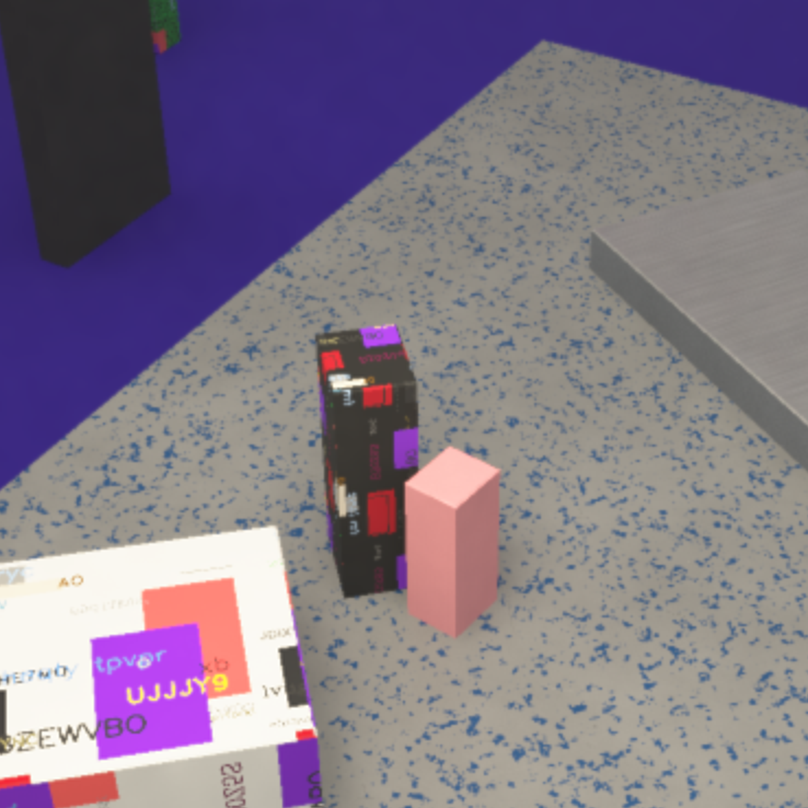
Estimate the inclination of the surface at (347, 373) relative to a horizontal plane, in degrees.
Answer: 0 deg.
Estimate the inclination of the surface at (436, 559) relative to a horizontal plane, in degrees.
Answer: 90 deg.
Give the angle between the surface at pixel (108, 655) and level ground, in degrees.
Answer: 0 deg.
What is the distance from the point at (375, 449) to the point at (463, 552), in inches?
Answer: 1.9 inches.
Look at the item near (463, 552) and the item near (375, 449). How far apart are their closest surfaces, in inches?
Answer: 0.2 inches.
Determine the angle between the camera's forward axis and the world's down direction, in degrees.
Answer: 52 deg.
